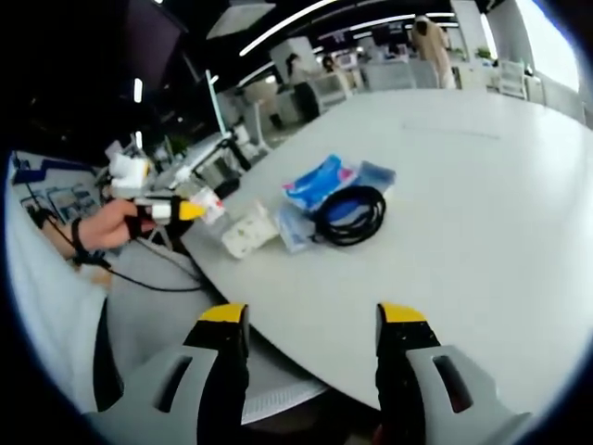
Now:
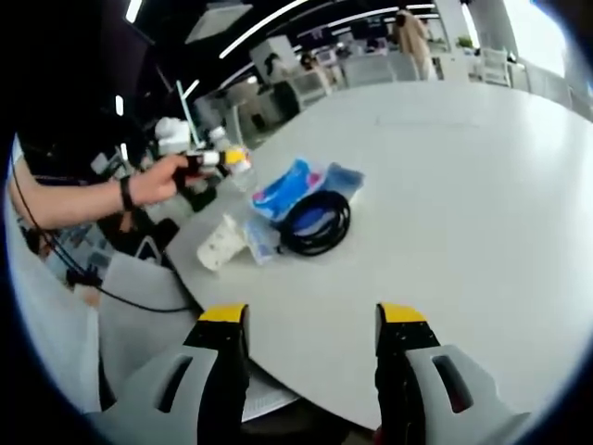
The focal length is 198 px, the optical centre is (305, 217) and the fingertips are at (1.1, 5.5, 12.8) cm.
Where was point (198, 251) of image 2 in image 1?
[224, 237]
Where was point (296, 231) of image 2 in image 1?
[330, 221]
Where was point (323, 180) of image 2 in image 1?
[356, 175]
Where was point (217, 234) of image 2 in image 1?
[247, 220]
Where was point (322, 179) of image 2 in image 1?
[355, 174]
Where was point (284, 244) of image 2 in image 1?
[319, 233]
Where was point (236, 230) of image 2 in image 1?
[268, 217]
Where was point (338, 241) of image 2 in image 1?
[372, 233]
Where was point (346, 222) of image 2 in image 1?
[380, 216]
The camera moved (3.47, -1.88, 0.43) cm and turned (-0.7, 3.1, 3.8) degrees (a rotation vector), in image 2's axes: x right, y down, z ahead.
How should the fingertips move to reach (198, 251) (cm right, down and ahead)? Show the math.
Same point in image 1: (224, 237)
Lens distortion: too large to triangulate
Estimated depth ≈ 29.2 cm
Right of the camera ≈ -17.9 cm
Down from the camera ≈ 5.6 cm
From the fingertips = (right, down, depth) − fingertips = (-17.9, 5.6, 29.2) − (1.1, 5.5, 12.8) = (-19.0, 0.1, 16.4) cm
Between the fingers? no
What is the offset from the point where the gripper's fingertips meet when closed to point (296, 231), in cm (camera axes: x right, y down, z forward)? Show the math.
Same point in image 1: (330, 221)
Lens distortion: small
Corrected for the turn = (330, 221) rotated by (0.7, -3.1, -3.8) degrees = (319, 217)
Shift in x = 319 − 296 = 23 px
Pixels from centre = 319 − 305 = 14 px
Depth = (focal length × move right − pixels from centre × move ahead) ÷ shift = (198 × 3.47 − 14 × 0.43) ÷ 23 = (687.06 − 6.02) ÷ 23 = 681.04 ÷ 23 = 29.6 cm
Right of the camera ≈ -1.5 cm
Down from the camera ≈ 2.0 cm
From the fingertips = (right, down, depth) − fingertips = (-1.5, 2.0, 29.6) − (1.1, 5.5, 12.8) = (-2.6, -3.5, 16.8) cm
Between the fingers? no
